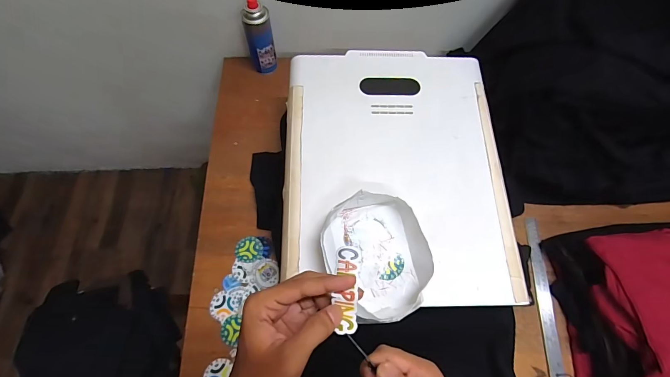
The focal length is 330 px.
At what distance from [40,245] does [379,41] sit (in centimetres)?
174.8

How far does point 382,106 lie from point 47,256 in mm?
1696

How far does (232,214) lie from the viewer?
2.407 feet

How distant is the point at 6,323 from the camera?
1376 millimetres

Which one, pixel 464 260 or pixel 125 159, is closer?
pixel 464 260

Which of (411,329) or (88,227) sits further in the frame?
(88,227)

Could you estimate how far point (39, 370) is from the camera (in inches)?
28.94

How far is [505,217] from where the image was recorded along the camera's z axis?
22.73 inches

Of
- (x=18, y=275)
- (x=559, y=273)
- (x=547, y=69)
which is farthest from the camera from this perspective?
(x=18, y=275)

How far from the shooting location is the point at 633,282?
0.59 metres

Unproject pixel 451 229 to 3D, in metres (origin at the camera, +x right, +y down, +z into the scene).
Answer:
(0.199, 0.070, 0.561)

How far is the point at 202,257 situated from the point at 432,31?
90.5 cm

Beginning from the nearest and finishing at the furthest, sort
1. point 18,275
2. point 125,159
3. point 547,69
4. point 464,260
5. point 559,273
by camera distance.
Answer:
point 464,260 → point 547,69 → point 559,273 → point 18,275 → point 125,159

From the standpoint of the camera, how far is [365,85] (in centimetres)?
67.2

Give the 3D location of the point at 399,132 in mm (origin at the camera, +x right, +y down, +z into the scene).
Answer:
(124, -108, 631)

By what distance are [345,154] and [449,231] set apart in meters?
0.23

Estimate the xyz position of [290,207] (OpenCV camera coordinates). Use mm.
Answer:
(-78, 33, 578)

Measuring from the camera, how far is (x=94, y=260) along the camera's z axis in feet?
4.83

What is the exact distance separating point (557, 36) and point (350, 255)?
583 mm

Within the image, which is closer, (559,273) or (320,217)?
(320,217)

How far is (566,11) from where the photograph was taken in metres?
0.59

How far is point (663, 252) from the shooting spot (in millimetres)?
643

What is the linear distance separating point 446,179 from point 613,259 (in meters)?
0.34
